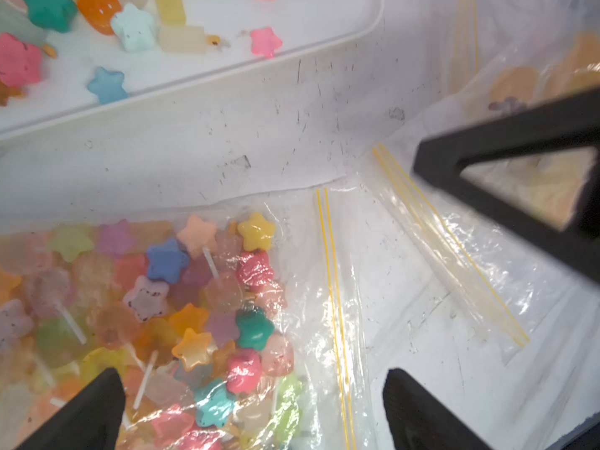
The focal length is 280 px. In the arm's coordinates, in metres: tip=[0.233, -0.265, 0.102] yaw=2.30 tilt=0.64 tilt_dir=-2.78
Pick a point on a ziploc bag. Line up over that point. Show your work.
Ziploc bag: pixel (229, 337)
Where the gripper would land: (225, 334)
Error right in the picture ≈ 0.002 m
Error up in the picture ≈ -0.002 m
Picture right, in the arm's axes = (cos(yaw), sin(yaw)) = (cos(2.30), sin(2.30)) = (-0.666, 0.746)
Picture up, in the arm's axes = (-sin(yaw), cos(yaw)) = (-0.746, -0.666)
Move = error right × picture right + error up × picture up = 0.002 × (-0.666, 0.746) + (-0.002) × (-0.746, -0.666) = (0.000, 0.003) m
Target = tip + move = (0.233, -0.265) + (0.000, 0.003) = (0.233, -0.262) m
Distance to move = √(0.000² + 0.003²) = 0.003 m
Lined up before moving (within 0.02 m)? 0.003 < 0.02, so yes
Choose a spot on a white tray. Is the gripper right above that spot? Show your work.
White tray: pixel (324, 11)
Where the gripper would land: (225, 334)
Error right in the picture ≈ 0.068 m
Error up in the picture ≈ 0.206 m
Picture right, in the arm's axes = (cos(yaw), sin(yaw)) = (cos(2.30), sin(2.30)) = (-0.666, 0.746)
Picture up, in the arm's axes = (-sin(yaw), cos(yaw)) = (-0.746, -0.666)
Move = error right × picture right + error up × picture up = 0.068 × (-0.666, 0.746) + 0.206 × (-0.746, -0.666) = (-0.199, -0.086) m
Target = tip + move = (0.233, -0.265) + (-0.199, -0.086) = (0.034, -0.351) m
Distance to move = √((-0.199)² + (-0.086)²) = 0.217 m
Lined up (within 0.02 m)? 0.217 ≥ 0.02, so no
